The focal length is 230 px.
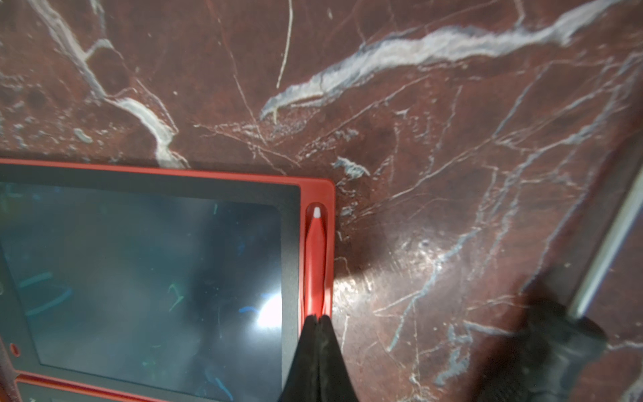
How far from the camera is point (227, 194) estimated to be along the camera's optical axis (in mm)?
106

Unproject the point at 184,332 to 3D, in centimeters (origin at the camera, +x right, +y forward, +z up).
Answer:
(-7.6, 13.0, -7.3)

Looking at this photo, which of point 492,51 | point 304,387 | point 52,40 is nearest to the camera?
point 304,387

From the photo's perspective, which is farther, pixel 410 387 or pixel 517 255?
pixel 410 387

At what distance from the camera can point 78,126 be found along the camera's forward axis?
112 mm

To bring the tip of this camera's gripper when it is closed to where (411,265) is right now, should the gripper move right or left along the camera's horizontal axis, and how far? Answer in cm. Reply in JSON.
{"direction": "right", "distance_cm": 4.4}

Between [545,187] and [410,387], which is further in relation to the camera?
[410,387]

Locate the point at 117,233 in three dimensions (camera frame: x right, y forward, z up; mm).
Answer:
(-106, 120, -18)

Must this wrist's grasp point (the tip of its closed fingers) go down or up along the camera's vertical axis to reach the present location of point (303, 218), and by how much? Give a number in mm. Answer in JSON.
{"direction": "up", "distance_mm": 42}

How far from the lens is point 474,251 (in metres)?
0.100

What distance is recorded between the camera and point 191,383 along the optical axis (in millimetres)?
140

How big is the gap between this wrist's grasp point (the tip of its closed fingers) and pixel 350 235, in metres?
0.039

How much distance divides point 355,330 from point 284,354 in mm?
42

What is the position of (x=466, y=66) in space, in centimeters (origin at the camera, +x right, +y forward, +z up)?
(5.6, 8.4, 4.6)

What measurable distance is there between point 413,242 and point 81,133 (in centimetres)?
17.0

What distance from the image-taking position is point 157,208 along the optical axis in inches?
4.45

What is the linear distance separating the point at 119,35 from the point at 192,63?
0.036 meters

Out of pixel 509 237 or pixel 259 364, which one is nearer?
pixel 509 237

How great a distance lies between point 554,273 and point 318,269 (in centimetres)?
10.2

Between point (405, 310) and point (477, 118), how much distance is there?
0.086 m

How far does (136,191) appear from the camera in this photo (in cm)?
11.2

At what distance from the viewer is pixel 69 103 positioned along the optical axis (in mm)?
110

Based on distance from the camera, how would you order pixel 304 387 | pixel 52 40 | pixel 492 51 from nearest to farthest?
pixel 304 387, pixel 492 51, pixel 52 40

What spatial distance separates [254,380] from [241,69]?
15.5 cm

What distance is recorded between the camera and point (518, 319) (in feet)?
0.342

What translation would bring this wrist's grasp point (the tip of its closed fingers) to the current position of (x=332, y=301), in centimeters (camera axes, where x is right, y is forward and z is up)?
(0.8, 2.1, 0.1)

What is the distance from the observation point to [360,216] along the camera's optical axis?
0.339 ft
